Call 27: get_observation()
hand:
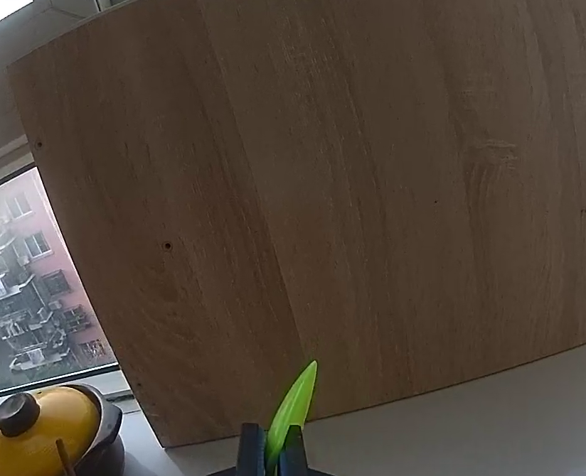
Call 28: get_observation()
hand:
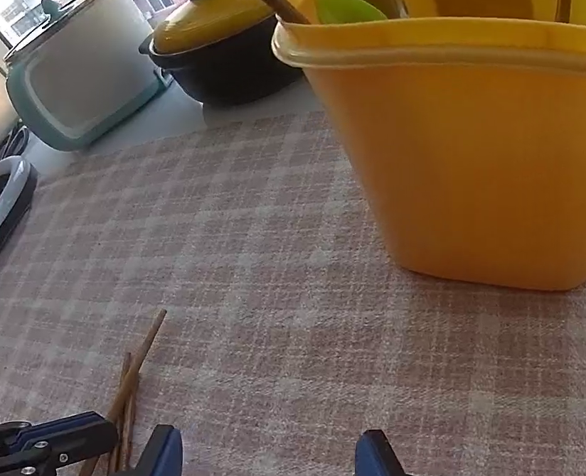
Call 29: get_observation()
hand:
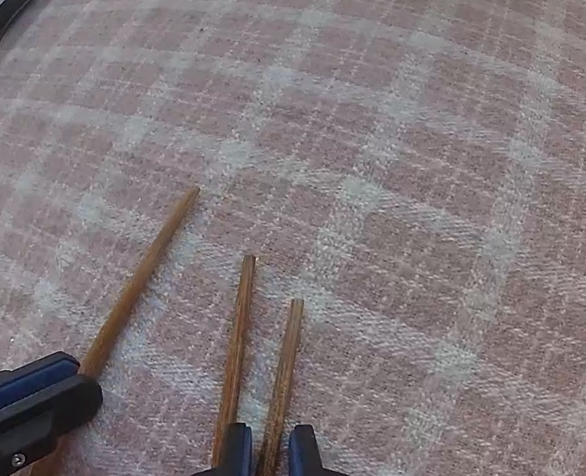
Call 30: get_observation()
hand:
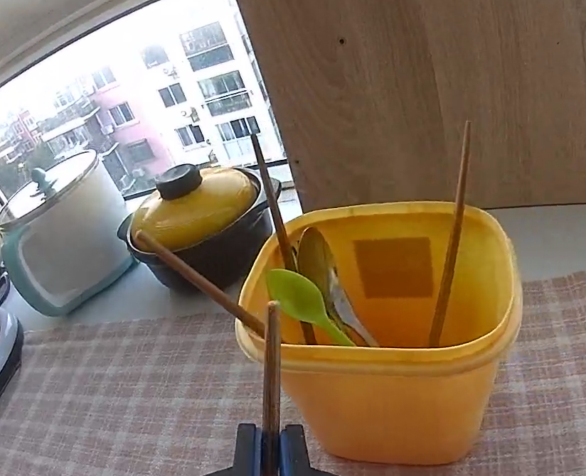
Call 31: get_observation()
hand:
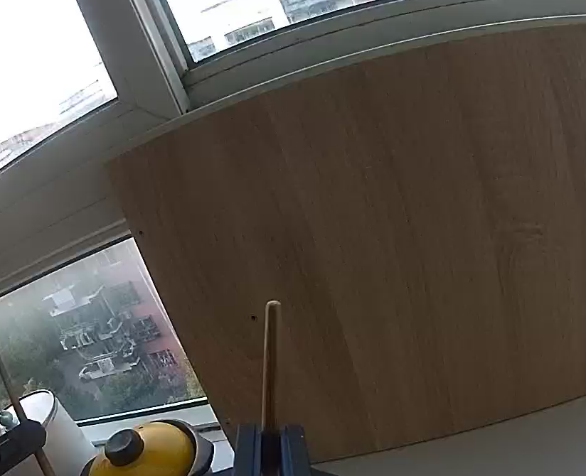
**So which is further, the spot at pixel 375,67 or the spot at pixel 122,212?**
It would be the spot at pixel 122,212.

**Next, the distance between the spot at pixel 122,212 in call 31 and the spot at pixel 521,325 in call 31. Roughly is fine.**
Roughly 448 millimeters.

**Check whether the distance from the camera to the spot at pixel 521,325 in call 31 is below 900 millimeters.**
Yes.

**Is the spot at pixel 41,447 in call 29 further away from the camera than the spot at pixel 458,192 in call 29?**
No.

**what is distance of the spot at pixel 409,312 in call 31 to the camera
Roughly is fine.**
Looks like 425 millimeters.

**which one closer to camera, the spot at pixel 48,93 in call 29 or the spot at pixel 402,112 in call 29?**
Looks like the spot at pixel 402,112 in call 29.

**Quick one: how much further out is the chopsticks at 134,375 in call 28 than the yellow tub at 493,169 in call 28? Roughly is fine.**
Roughly 103 millimeters.

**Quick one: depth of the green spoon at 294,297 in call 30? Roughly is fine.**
Its depth is about 260 millimeters.

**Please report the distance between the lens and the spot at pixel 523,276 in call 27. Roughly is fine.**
The depth is 375 millimeters.

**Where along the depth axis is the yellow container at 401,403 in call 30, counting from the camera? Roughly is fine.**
I'd estimate 202 millimeters.

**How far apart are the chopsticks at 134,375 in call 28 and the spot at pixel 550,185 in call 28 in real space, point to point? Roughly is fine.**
It's about 239 millimeters.

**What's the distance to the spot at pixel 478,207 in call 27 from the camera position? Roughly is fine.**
Around 356 millimeters.

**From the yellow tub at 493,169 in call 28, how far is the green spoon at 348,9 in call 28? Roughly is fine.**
Just about 92 millimeters.

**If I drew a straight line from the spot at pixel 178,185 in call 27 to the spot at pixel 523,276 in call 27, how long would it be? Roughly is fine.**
Looks like 319 millimeters.

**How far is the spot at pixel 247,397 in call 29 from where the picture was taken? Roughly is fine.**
Depth: 127 millimeters.

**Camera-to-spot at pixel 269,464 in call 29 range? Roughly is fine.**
117 millimeters or so.

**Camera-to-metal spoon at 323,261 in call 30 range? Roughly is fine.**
About 280 millimeters from the camera.

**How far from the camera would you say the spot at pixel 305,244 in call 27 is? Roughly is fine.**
Roughly 360 millimeters from the viewpoint.

